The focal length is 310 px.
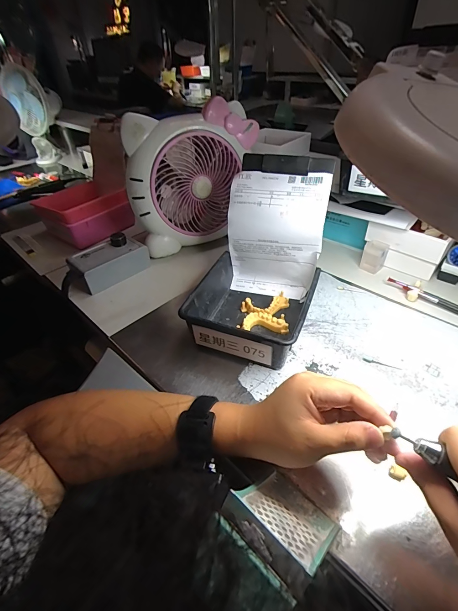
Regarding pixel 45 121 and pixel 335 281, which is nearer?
pixel 335 281

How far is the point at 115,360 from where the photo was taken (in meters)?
0.48

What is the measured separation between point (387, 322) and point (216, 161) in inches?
17.07

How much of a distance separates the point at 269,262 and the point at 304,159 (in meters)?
0.16

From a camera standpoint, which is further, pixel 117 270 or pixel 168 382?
pixel 117 270

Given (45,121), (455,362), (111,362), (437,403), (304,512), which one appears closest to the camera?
(304,512)

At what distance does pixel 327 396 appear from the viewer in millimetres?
262

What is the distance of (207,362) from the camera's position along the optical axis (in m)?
0.44

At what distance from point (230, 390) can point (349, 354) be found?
0.580 ft

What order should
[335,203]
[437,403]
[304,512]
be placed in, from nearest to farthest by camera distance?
1. [304,512]
2. [437,403]
3. [335,203]

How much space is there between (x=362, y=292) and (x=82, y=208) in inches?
23.54

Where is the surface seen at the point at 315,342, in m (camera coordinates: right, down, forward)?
(0.128, 0.054, 0.455)

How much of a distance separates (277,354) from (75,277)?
1.272ft

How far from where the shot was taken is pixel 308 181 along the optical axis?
1.496ft

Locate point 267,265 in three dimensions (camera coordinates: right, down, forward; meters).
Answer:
(0.065, -0.068, 0.531)

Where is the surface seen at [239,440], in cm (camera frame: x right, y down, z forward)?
(1.0, 12.4, 28.6)

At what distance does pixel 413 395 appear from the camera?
380 mm

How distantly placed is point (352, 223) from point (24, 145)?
1405 millimetres

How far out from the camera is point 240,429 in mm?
287

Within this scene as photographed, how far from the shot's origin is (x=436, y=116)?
20.2 cm

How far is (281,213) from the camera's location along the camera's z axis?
46.5 centimetres

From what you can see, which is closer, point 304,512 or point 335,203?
point 304,512

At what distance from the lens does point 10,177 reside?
106.9 cm
